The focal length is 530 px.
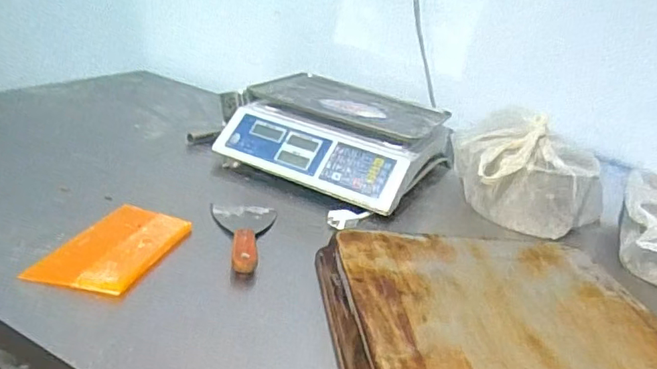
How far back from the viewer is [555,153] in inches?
33.23

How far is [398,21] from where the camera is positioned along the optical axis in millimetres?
1062

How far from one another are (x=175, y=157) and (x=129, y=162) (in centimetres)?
8.3

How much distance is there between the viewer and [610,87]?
1016 mm

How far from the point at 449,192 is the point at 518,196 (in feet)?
0.570

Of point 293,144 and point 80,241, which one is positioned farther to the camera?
point 293,144

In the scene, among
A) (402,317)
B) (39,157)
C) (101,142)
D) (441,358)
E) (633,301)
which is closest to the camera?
(441,358)

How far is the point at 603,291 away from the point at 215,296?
465mm

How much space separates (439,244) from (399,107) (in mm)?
423

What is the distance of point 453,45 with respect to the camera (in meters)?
1.045

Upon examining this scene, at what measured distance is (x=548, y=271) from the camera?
0.664 m

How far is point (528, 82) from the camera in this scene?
41.65 inches

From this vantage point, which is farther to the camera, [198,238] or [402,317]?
[198,238]

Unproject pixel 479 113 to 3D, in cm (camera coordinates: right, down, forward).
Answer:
(31.5, -14.7, 109.7)

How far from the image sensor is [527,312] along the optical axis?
1.882 ft

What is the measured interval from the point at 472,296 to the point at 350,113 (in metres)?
0.481

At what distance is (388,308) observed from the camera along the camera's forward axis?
1.774 ft

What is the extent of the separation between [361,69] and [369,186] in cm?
41.9

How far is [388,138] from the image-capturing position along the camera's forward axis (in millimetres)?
890

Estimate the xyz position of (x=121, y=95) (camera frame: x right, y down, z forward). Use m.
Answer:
(-0.456, -0.195, 1.173)

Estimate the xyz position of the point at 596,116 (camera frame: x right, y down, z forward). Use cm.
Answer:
(52.8, -13.4, 103.8)

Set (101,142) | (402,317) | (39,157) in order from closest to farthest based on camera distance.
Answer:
(402,317) → (39,157) → (101,142)

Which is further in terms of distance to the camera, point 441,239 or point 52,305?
point 441,239
